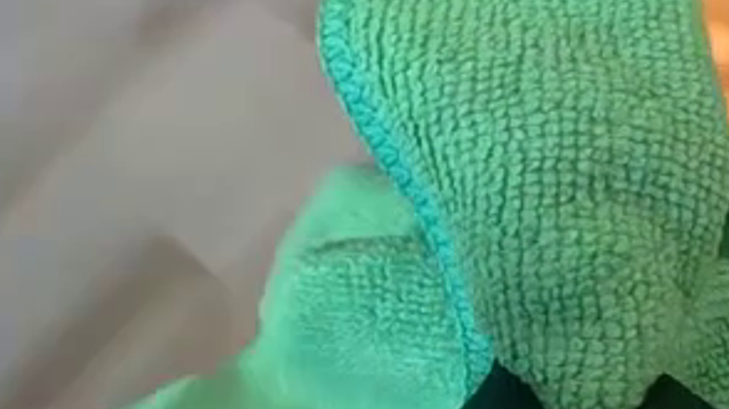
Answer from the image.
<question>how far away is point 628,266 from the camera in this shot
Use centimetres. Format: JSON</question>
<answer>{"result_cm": 9}</answer>
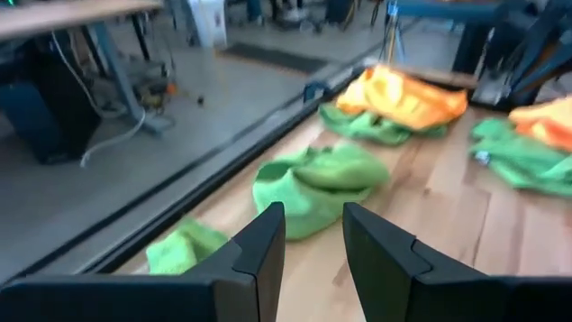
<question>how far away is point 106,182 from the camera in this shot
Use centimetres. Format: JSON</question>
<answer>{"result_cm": 185}</answer>
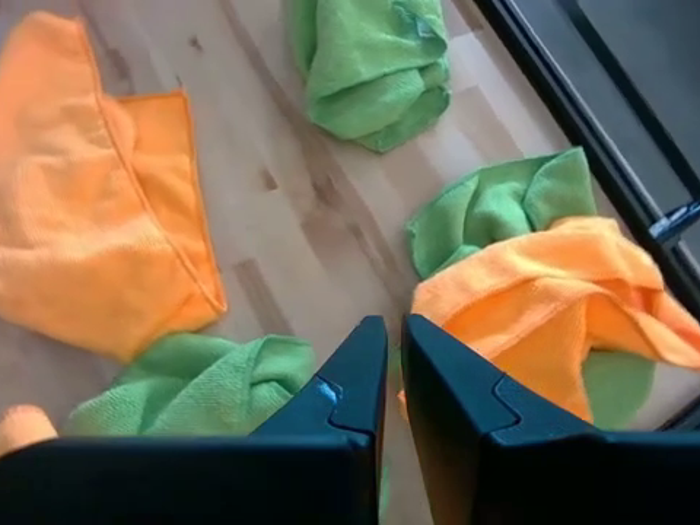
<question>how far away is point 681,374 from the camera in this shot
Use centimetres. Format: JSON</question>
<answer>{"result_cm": 40}</answer>
